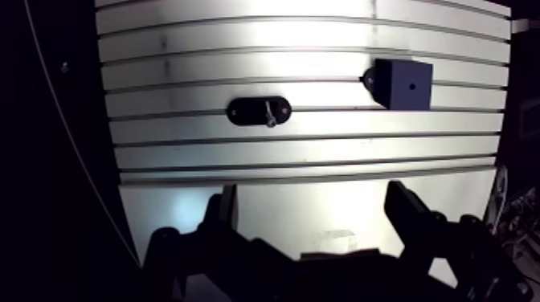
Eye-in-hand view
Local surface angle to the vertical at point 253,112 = 72 degrees
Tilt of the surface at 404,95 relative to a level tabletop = 1 degree
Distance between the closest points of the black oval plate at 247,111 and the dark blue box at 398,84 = 5.4 inches
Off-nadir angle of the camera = 20 degrees
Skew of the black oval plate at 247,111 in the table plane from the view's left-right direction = 1 degree
